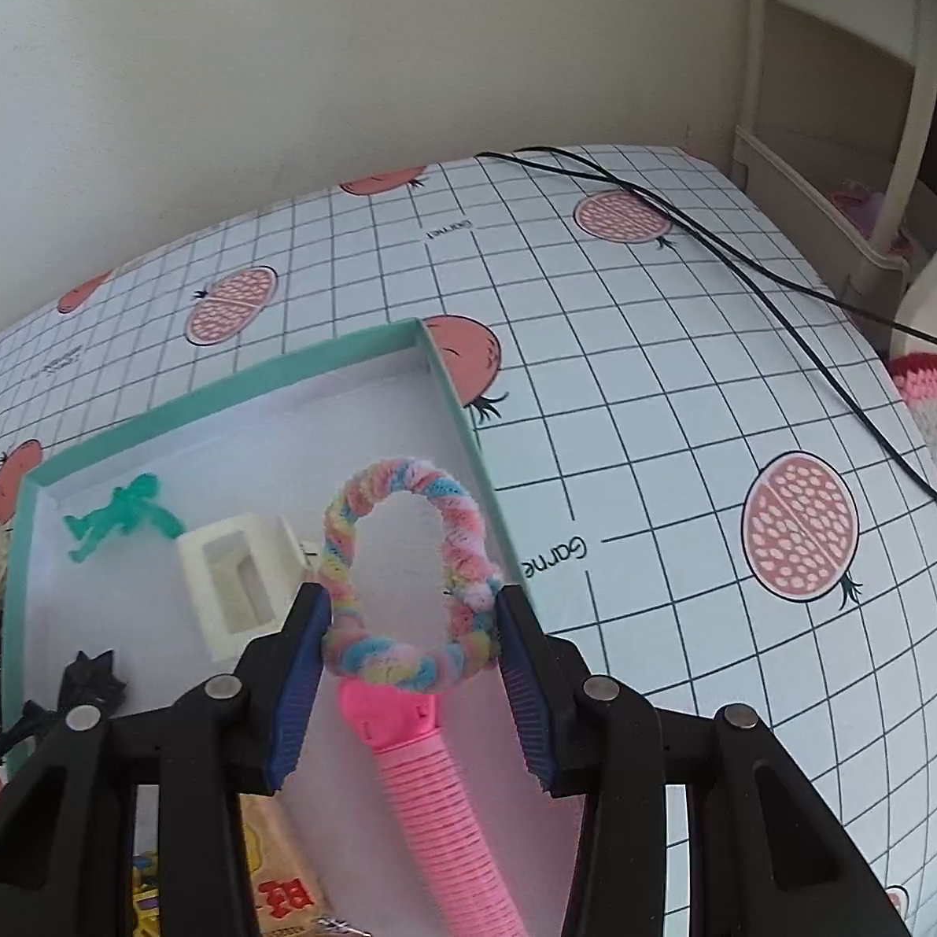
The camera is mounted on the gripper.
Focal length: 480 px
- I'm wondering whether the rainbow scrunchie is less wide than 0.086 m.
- yes
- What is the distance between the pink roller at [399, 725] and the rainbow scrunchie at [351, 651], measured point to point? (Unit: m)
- roughly 0.036 m
